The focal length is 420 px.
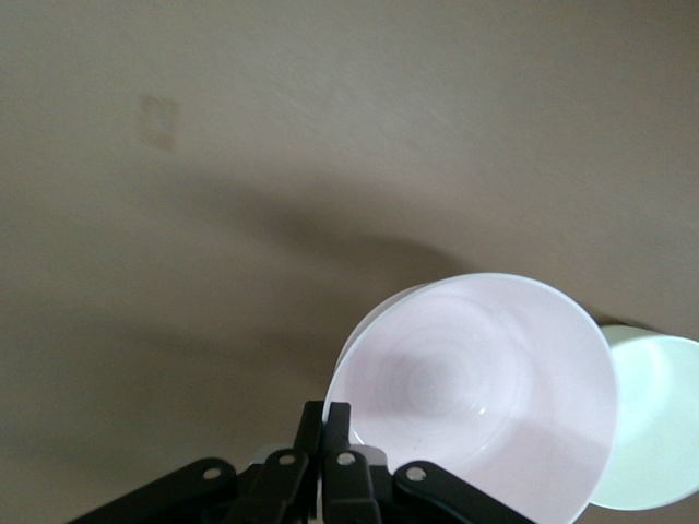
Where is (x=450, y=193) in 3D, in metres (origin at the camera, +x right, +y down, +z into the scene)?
(0.060, -0.045, 0.259)

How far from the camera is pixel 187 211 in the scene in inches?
10.23

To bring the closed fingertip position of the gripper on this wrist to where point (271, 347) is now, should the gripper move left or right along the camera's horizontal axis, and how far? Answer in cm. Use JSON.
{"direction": "left", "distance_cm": 4.4}

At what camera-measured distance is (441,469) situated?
0.112m

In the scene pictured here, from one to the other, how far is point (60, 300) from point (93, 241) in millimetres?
48

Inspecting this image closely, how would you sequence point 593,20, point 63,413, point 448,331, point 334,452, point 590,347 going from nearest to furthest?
point 334,452 < point 590,347 < point 448,331 < point 593,20 < point 63,413

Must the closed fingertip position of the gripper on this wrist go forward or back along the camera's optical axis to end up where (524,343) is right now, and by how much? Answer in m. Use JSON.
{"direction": "forward", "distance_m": 0.024}

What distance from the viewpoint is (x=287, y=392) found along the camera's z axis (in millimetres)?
292

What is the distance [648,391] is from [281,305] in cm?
25.1

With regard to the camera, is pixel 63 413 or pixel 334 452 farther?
pixel 63 413

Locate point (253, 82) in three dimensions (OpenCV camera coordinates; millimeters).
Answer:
(-57, -106, 241)

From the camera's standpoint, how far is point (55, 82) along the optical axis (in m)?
0.240

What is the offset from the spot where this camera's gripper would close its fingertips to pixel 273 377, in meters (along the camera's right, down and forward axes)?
(-0.044, 0.013, 0.125)

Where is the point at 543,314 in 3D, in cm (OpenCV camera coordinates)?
(7.6, 1.9, 16.8)

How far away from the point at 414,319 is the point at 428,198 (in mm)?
89

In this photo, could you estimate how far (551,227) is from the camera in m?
0.265

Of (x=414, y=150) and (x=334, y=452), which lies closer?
(x=334, y=452)

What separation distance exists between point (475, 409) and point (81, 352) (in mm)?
255

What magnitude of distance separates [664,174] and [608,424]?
0.178 m

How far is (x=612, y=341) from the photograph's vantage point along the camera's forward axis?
25.0cm

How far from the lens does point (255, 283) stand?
27.2cm

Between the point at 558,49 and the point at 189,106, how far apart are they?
21.4 centimetres

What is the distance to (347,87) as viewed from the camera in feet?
0.796

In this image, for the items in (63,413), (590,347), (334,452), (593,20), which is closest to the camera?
(334,452)

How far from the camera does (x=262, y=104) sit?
24.4cm

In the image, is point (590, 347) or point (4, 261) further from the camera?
point (4, 261)

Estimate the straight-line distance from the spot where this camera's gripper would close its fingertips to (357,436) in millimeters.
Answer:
41
